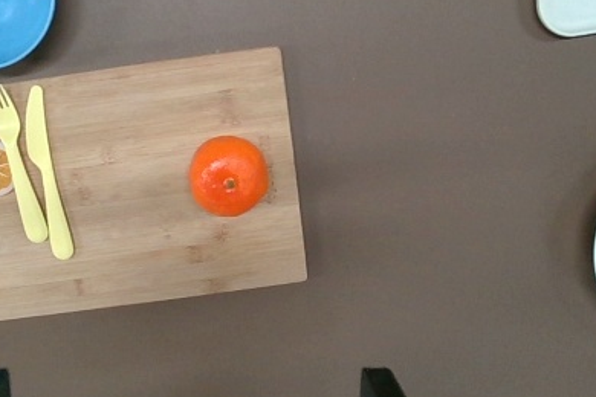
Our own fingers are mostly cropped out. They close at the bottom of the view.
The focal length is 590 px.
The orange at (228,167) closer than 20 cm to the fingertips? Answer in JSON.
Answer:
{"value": false}
